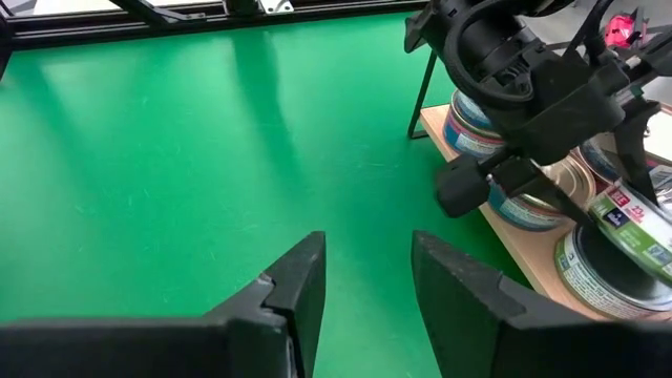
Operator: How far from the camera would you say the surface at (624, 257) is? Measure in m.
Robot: 0.262 metres
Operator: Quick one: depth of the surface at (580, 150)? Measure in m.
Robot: 0.327 metres
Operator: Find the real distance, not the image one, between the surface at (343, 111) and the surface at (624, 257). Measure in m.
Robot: 0.343 metres
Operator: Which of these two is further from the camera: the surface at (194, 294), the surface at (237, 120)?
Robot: The surface at (237, 120)
